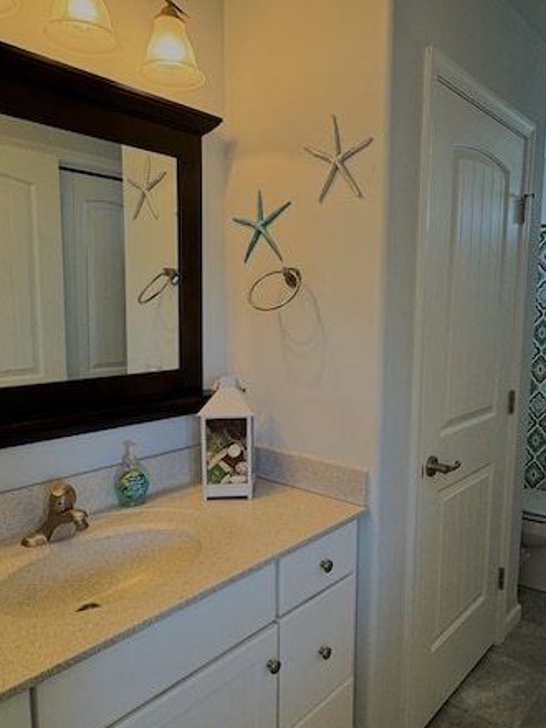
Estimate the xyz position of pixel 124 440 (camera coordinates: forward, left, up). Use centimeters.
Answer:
(159, 39, -21)

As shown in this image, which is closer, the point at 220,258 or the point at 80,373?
the point at 80,373

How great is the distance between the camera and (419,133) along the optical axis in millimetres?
1478

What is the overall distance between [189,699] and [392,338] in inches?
36.7

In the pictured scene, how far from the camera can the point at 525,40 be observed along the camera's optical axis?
1.96m

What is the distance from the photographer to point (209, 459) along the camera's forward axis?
1.59 metres

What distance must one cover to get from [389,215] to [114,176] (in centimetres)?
72

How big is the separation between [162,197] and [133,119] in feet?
0.68

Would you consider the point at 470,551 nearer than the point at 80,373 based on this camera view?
No

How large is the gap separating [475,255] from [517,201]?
41 centimetres

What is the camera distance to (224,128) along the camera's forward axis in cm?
177

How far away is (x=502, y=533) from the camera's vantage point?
215 cm

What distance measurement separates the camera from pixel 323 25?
149cm

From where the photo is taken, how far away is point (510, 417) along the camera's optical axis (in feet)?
7.00

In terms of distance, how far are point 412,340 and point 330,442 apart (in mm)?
371

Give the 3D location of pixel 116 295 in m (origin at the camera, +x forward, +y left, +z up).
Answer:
(1.57, 0.40, 0.18)

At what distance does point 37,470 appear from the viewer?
4.71ft

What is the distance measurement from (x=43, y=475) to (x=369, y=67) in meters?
1.28

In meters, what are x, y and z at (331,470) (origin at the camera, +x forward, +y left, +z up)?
(1.55, -0.17, -0.30)

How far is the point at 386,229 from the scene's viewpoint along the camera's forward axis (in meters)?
1.40
